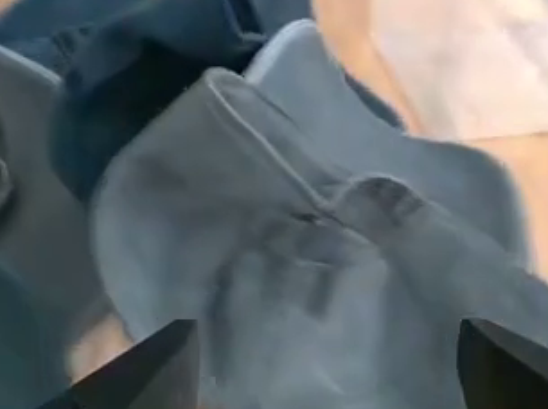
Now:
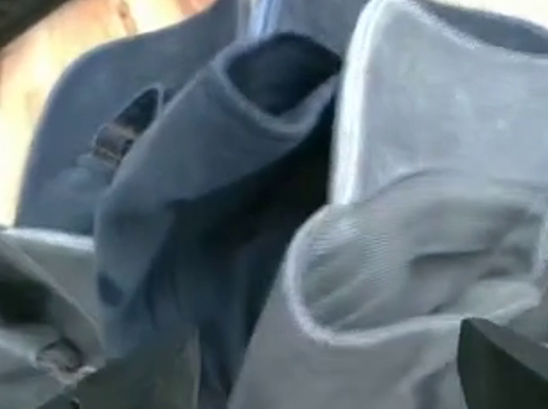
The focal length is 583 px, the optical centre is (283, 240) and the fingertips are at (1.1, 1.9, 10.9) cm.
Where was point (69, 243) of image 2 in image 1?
[28, 64]
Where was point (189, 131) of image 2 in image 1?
[188, 6]
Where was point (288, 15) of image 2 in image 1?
out of view
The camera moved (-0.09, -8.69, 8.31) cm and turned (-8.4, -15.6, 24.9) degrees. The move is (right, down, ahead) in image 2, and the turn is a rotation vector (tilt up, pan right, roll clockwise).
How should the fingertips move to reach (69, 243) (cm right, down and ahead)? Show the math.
Same point in image 1: (28, 64)
Lens distortion: small
Corrected for the turn = (28, 64) rotated by (8.4, 15.6, -24.9) degrees = (126, 77)
Disparity in y = 77 - 243 = -166 px
Pixels from centre = 77 - 240 = -163 px
Depth = (focal length · move down - pixels from centre · move ahead) / disparity = (583 · (-8.69) - (-163) · 8.31) / (-166) = (-5066.27 - (-1354.53)) / (-166) = -3711.74 / (-166) = 22.4 cm
Right of the camera = (x - centre x) · depth / focal length = (69 - 283) · 22.4 / 583 = -8.2 cm
Down from the camera = (y - centre y) · depth / focal length = (243 - 240) · 22.4 / 583 = 0.1 cm
From the fingertips = (right, down, depth) - fingertips = (-8.2, 0.1, 22.4) - (1.1, 1.9, 10.9) = (-9.3, -1.8, 11.5) cm
Between the fingers? no
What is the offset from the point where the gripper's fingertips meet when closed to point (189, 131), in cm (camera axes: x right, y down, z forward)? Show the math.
Same point in image 1: (188, 6)
Lens distortion: small
Corrected for the turn = (188, 6) rotated by (8.4, 15.6, -24.9) degrees = (230, -57)
Disparity in y = -57 - 131 = -188 px
Pixels from centre = -57 - 240 = -297 px
Depth = (focal length · move down - pixels from centre · move ahead) / disparity = (583 · (-8.69) - (-297) · 8.31) / (-188) = (-5066.27 - (-2468.07)) / (-188) = -2598.2 / (-188) = 13.8 cm
Right of the camera = (x - centre x) · depth / focal length = (189 - 283) · 13.8 / 583 = -2.2 cm
Down from the camera = (y - centre y) · depth / focal length = (131 - 240) · 13.8 / 583 = -2.6 cm
From the fingertips = (right, down, depth) - fingertips = (-2.2, -2.6, 13.8) - (1.1, 1.9, 10.9) = (-3.3, -4.5, 2.9) cm
Between the fingers? no
